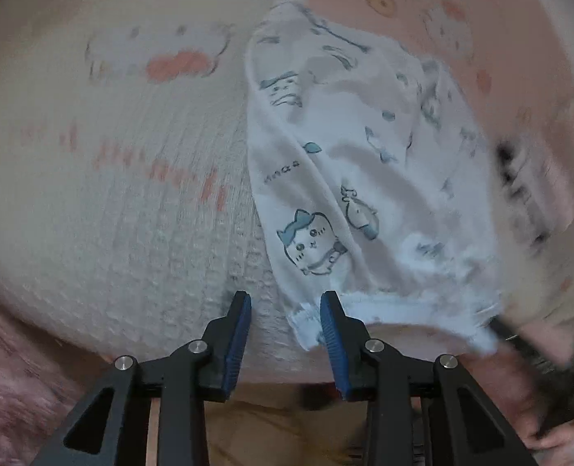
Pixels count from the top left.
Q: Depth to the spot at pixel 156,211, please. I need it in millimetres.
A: 126
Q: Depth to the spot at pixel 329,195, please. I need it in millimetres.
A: 139
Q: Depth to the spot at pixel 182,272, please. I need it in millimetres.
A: 124
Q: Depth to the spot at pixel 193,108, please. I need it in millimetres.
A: 147
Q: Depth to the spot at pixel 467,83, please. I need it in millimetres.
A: 364
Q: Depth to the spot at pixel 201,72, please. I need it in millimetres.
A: 156
